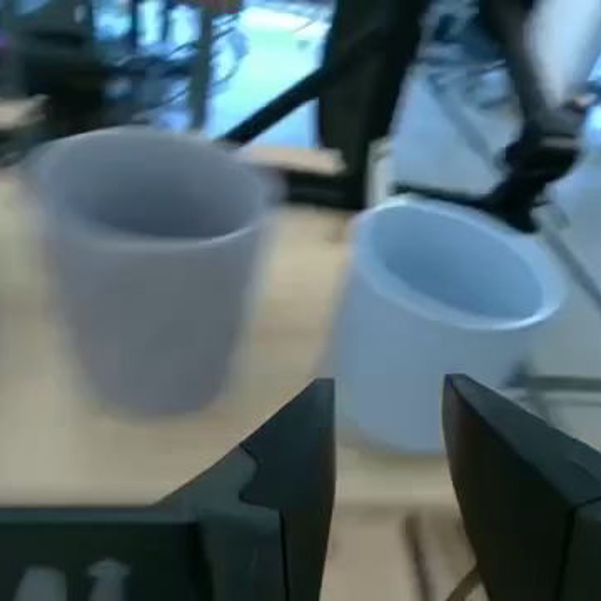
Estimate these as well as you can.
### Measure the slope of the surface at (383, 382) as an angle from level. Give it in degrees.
86

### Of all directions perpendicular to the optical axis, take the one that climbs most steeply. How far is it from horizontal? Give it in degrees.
51

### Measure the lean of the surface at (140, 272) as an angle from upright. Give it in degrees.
1

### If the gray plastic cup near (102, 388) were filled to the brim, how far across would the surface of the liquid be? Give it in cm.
8.2

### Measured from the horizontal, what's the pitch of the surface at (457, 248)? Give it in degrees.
73

